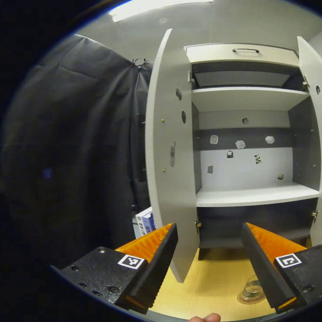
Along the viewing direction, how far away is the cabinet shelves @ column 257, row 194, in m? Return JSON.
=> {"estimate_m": 0.428}
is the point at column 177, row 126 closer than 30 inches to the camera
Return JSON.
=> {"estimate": true}
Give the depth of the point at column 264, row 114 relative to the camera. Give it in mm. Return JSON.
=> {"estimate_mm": 561}
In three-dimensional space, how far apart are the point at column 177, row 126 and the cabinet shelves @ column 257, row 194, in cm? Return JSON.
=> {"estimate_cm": 40.7}
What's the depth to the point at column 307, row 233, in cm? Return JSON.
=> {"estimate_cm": 25.6}
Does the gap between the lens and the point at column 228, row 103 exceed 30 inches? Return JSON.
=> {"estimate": false}
